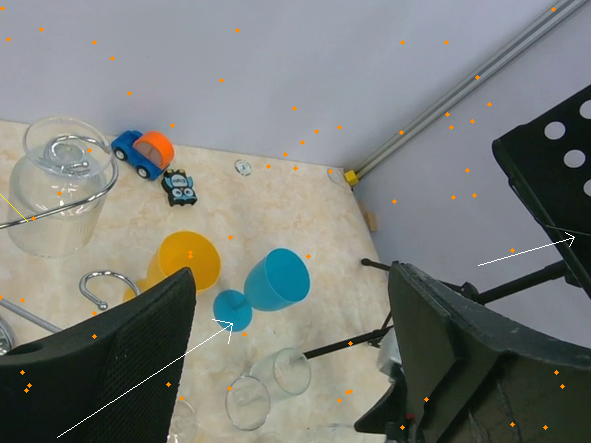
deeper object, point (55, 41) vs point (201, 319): point (201, 319)
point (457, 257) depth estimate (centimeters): 92.5
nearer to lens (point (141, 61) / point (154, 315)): point (154, 315)
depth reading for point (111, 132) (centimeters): 71.4
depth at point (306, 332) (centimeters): 76.6
